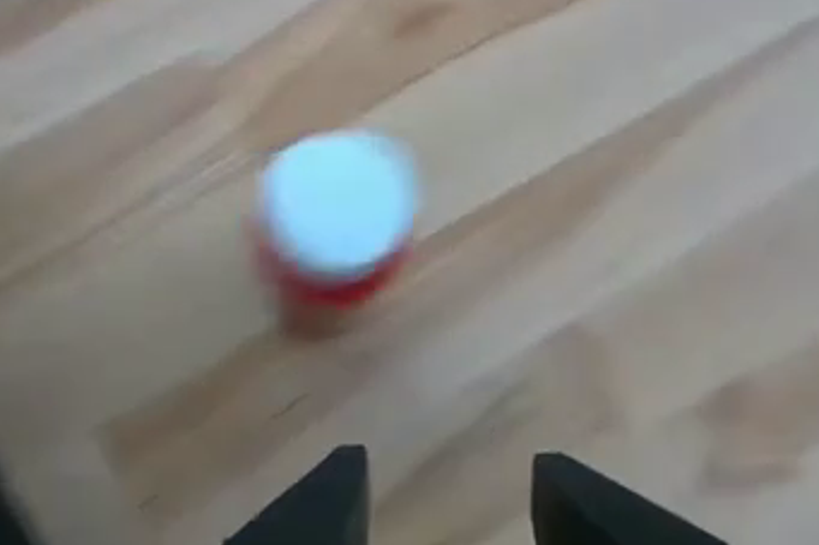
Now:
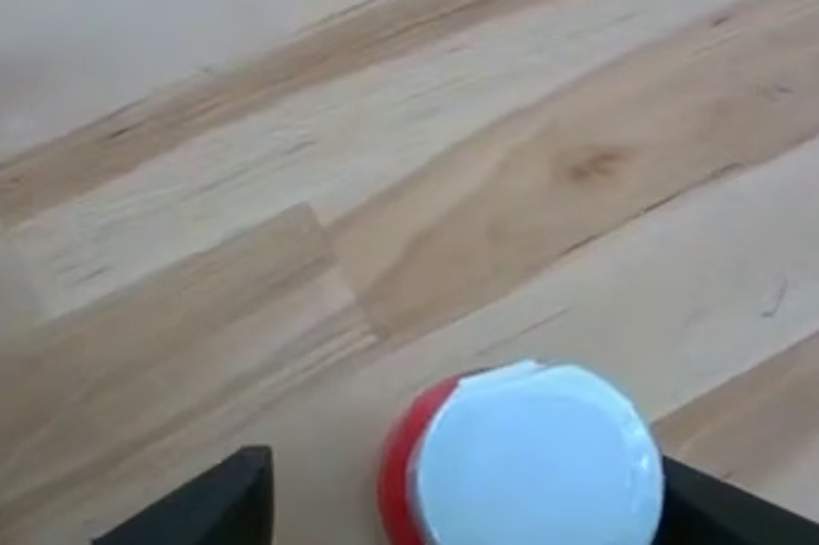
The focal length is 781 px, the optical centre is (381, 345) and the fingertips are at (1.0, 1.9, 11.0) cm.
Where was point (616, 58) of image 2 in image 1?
out of view
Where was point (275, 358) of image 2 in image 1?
[176, 175]
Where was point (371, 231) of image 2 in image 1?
[249, 73]
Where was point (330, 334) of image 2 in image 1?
[218, 156]
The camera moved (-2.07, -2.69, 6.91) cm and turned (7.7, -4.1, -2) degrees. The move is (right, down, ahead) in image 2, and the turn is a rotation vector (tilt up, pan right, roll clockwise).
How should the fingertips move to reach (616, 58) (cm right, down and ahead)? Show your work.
Same point in image 1: out of view, so can't triangulate
Depth ≈ 21.6 cm
Right of the camera = (x - centre x) · depth / focal length = (616 - 381) · 21.6 / 781 = 6.5 cm
Down from the camera = (y - centre y) · depth / focal length = (58 - 345) · 21.6 / 781 = -7.9 cm
Offset = (right, down, depth) - fingertips = (6.5, -7.9, 21.6) - (1.0, 1.9, 11.0) = (5.5, -9.8, 10.6) cm
Would closing now pinch that exact spot? no
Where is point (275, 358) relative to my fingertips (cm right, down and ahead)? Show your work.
Same point in image 1: (176, 175)
Lens distortion: small
With the camera's turn undone = (176, 175) rotated by (-7.7, 4.1, 2) degrees = (242, 278)
Disparity in y = 278 - 358 = -80 px
Pixels from centre = 278 - 345 = -67 px
Depth = (focal length · move down - pixels from centre · move ahead) / disparity = (781 · (-2.69) - (-67) · 6.91) / (-80) = (-2100.89 - (-462.97)) / (-80) = -1637.92 / (-80) = 20.5 cm
Right of the camera = (x - centre x) · depth / focal length = (275 - 381) · 20.5 / 781 = -2.8 cm
Down from the camera = (y - centre y) · depth / focal length = (358 - 345) · 20.5 / 781 = 0.3 cm
Offset = (right, down, depth) - fingertips = (-2.8, 0.3, 20.5) - (1.0, 1.9, 11.0) = (-3.8, -1.6, 9.5) cm
Would closing now pinch that exact spot? no
